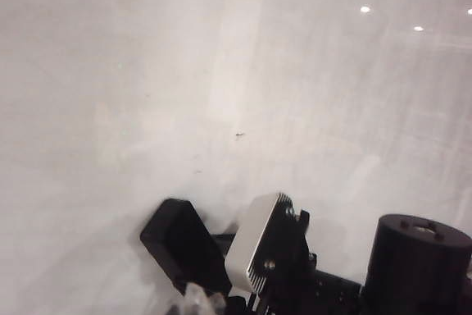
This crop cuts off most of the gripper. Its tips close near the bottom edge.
Query: Test item: indicate whether the glossy whiteboard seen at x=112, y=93 is located left or right of the gripper.
(a) right
(b) left
Result: (b)
Query: Seen from my wrist camera, is the glossy whiteboard above or below my line, and how far?
(a) 9.8 centimeters down
(b) 9.8 centimeters up
Result: (b)
Query: Is the glossy whiteboard still farther away than 8.8 centimeters along the line the tool tip is pointing?
(a) Yes
(b) No
Result: (a)
